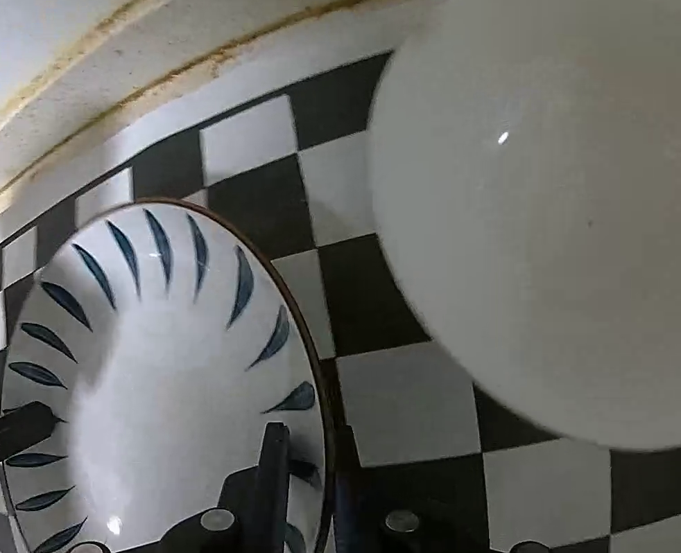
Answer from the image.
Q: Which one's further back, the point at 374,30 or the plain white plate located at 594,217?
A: The point at 374,30
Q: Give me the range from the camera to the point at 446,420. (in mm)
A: 128mm
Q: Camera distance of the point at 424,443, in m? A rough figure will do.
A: 0.13m
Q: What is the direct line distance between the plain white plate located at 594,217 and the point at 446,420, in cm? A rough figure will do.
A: 8cm
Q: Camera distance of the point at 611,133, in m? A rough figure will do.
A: 0.12m
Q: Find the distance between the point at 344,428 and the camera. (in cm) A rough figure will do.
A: 14cm
